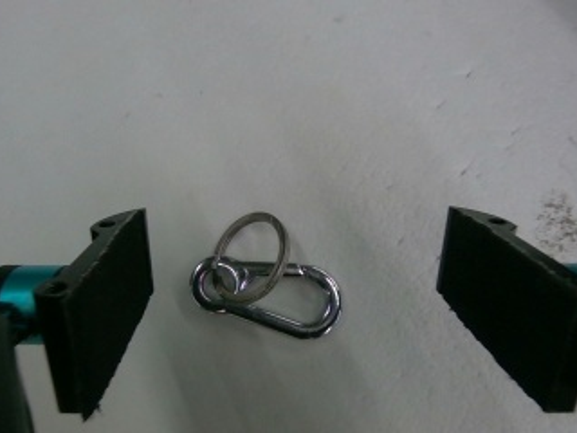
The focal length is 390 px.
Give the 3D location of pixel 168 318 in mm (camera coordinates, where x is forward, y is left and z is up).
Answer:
(126, 40, -34)

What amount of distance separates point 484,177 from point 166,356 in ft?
0.413

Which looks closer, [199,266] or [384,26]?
[199,266]

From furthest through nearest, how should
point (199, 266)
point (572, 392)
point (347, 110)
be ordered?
point (347, 110)
point (199, 266)
point (572, 392)

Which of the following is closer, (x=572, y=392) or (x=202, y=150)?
(x=572, y=392)

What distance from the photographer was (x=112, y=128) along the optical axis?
0.475 feet

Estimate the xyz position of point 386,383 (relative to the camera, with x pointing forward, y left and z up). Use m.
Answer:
(0.124, -0.030, -0.052)

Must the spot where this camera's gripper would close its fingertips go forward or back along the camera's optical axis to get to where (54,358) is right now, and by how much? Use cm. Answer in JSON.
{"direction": "back", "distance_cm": 5.1}

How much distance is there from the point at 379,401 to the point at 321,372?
0.063 feet

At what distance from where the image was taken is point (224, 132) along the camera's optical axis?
147 mm

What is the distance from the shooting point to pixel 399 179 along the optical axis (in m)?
0.145

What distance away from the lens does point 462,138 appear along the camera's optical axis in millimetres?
151

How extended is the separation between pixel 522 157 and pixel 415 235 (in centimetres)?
5.1

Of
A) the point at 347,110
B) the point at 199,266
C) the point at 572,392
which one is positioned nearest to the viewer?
the point at 572,392

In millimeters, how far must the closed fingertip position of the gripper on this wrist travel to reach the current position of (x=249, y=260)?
25

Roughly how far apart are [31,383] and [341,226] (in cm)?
11.4

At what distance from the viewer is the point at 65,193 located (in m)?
0.136

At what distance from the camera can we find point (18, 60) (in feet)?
0.498

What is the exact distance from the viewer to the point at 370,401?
122 mm

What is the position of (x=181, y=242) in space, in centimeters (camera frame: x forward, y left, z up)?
(13.4, 3.7, -0.9)

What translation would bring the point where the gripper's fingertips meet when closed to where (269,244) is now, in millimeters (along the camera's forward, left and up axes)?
(22, 5, -3)

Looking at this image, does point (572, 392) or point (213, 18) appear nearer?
point (572, 392)

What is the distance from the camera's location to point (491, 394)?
0.125m

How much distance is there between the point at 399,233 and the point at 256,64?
0.086 m

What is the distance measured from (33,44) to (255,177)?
11.2 centimetres

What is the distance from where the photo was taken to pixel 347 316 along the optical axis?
0.130m

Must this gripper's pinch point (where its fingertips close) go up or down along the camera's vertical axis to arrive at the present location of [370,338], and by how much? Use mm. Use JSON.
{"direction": "down", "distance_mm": 33}
